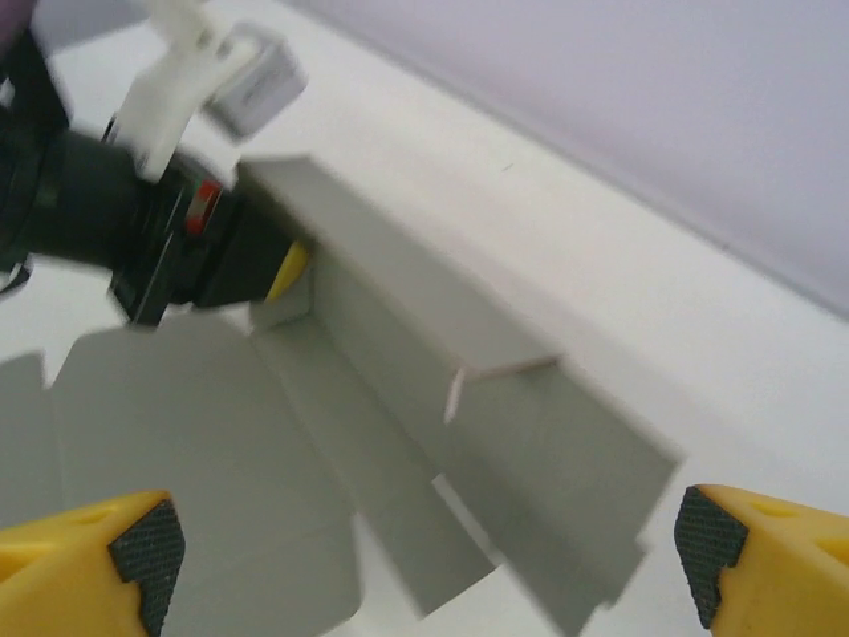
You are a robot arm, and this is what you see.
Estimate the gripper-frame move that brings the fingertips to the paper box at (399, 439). 18 mm to the left; 133 mm down; 184 mm forward.
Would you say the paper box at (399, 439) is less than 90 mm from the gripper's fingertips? No.
